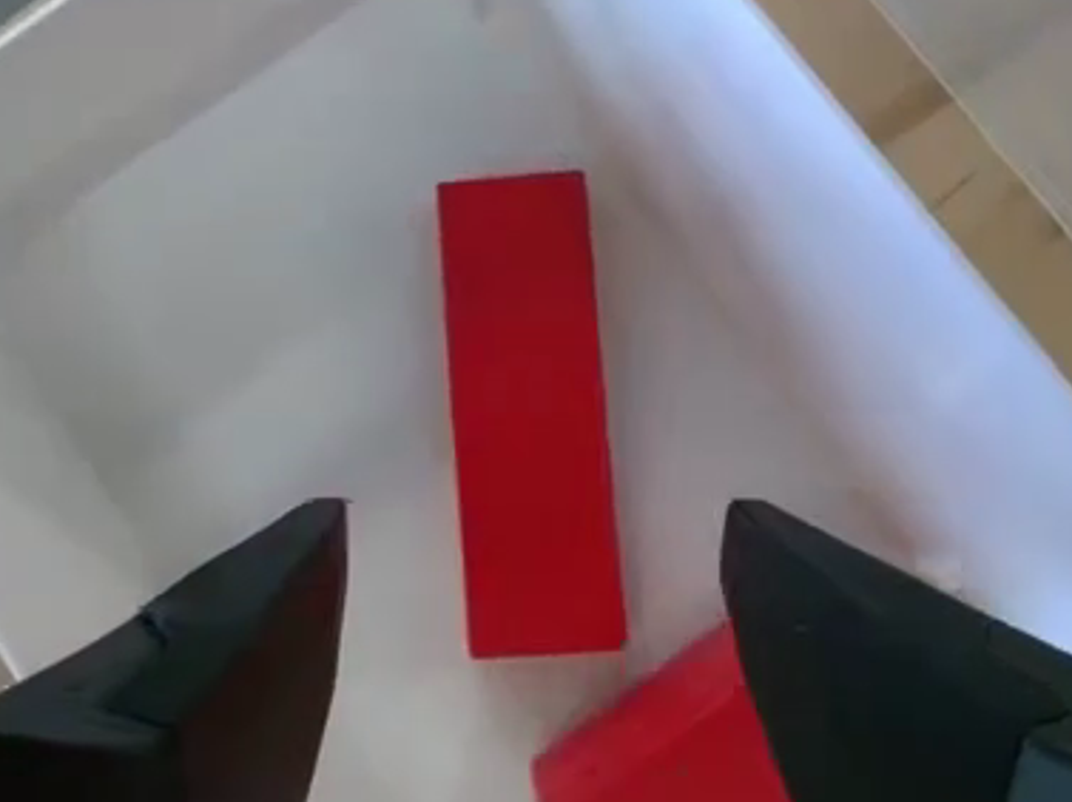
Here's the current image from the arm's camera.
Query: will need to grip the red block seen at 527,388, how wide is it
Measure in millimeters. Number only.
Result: 28
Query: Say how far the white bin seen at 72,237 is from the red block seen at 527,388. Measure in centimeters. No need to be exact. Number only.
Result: 10
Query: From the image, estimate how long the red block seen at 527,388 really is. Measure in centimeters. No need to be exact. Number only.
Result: 9
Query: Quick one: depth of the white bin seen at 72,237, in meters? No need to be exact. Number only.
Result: 0.20
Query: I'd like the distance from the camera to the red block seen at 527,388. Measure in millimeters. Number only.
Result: 175
